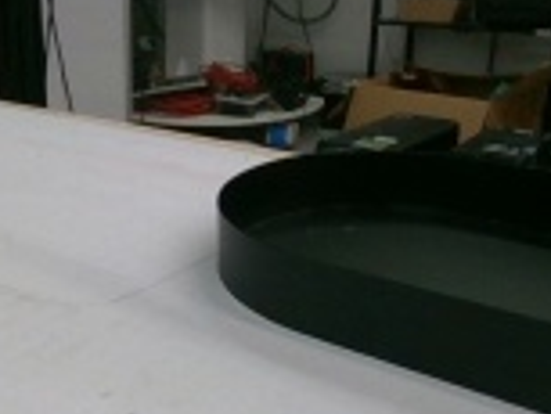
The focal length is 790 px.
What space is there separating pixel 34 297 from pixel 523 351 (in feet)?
0.583

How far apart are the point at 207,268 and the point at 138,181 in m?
0.132

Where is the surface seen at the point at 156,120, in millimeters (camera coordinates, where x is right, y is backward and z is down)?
(-463, -3008, -332)

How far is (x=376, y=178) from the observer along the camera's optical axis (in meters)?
0.410

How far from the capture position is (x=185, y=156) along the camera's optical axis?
505mm

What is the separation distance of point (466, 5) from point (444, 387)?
3223 mm

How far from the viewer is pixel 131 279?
323 mm

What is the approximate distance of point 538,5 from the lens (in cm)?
317.1

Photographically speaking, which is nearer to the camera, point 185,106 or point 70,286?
point 70,286

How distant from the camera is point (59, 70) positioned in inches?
96.59

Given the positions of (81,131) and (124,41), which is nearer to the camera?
(81,131)

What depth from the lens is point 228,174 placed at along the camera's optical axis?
0.471 meters

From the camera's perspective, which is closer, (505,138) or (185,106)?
(505,138)

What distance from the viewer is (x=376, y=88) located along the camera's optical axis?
2903 mm

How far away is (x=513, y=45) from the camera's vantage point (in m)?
3.523

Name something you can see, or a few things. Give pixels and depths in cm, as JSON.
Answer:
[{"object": "black oval tray", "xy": [466, 275], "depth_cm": 34.2}]

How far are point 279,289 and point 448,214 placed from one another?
147 mm

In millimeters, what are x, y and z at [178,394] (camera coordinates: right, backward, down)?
(-31, -242, 59)
